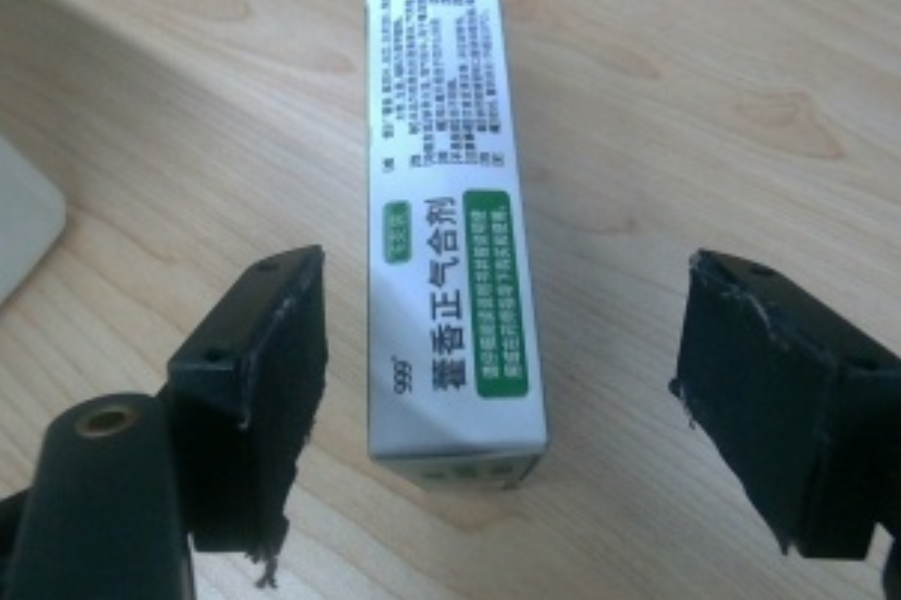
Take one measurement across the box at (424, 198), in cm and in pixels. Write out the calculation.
Actual size: about 2.6 cm
Edges: (371, 198), (520, 198)
Size in the image = 520 - 371 = 149 px
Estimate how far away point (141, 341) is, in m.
0.203
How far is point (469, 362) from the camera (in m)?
0.103
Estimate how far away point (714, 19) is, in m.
0.243
